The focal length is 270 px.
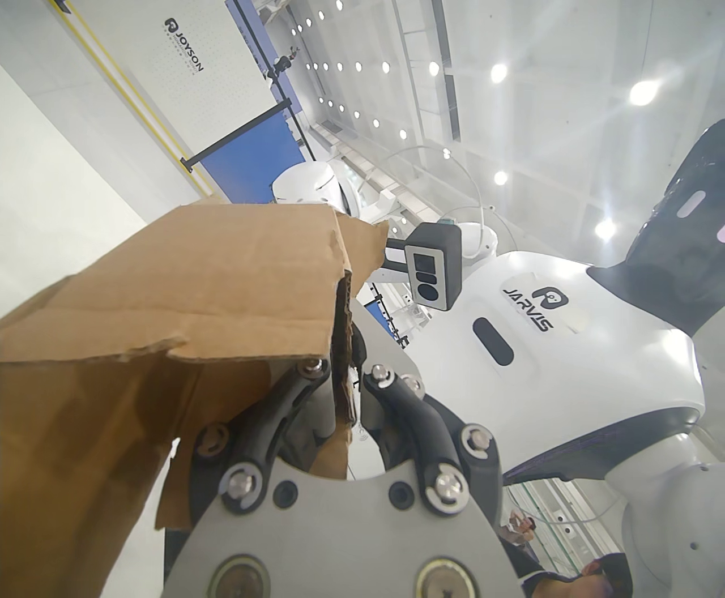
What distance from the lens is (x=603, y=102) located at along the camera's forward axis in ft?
9.130

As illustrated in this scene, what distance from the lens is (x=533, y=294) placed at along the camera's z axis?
309 millimetres

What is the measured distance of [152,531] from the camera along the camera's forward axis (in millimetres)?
280

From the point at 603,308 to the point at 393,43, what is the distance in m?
6.492

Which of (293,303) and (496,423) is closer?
(293,303)

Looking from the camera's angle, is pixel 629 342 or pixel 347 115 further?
pixel 347 115

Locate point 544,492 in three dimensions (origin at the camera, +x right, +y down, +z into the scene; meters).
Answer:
(3.603, 3.450, 4.650)

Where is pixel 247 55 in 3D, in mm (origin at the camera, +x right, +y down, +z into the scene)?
(-803, -2004, 2068)

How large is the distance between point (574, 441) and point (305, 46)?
8388mm

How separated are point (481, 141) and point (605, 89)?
1.993 metres

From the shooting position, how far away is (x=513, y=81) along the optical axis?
11.532ft

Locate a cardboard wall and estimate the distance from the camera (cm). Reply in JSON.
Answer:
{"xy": [170, 294], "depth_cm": 7.0}

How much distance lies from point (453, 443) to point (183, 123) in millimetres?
3108

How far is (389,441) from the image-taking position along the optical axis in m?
0.082

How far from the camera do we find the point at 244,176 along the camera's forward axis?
274.0cm

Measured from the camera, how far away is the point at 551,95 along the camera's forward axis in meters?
3.225

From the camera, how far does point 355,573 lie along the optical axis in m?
0.046
